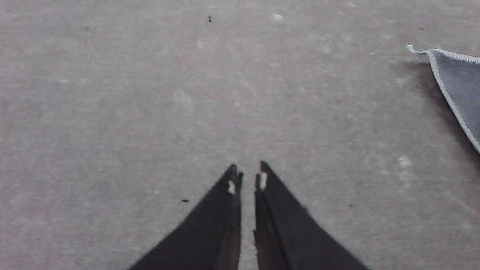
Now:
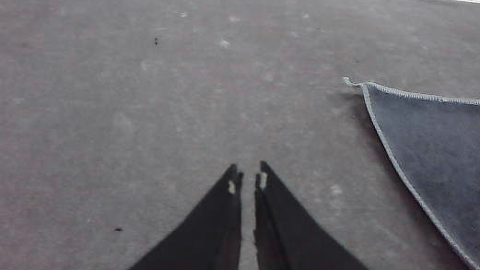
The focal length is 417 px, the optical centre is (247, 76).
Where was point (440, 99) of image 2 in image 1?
out of view
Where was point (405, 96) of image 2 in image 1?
[477, 62]
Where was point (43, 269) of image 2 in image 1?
[117, 238]
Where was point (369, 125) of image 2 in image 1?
[438, 94]
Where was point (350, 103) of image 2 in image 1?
[416, 72]
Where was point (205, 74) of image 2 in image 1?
[261, 48]
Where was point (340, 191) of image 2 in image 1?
[408, 162]
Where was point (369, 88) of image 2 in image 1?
[436, 54]
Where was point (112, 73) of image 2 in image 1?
[170, 51]
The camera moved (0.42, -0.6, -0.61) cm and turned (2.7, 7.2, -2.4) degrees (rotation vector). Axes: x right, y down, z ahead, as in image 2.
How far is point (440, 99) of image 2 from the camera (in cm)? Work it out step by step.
Same point in image 1: out of view, so can't triangulate
Depth ≈ 44.6 cm
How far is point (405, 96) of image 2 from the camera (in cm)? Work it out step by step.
Same point in image 1: (477, 62)
Lens distortion: small
Without the rotation = (477, 62) rotated by (-2.7, -7.2, 2.4) degrees = (413, 90)
Parallax in x = 413 - 405 = 8 px, too small to triangulate
Depth ≈ 43.6 cm
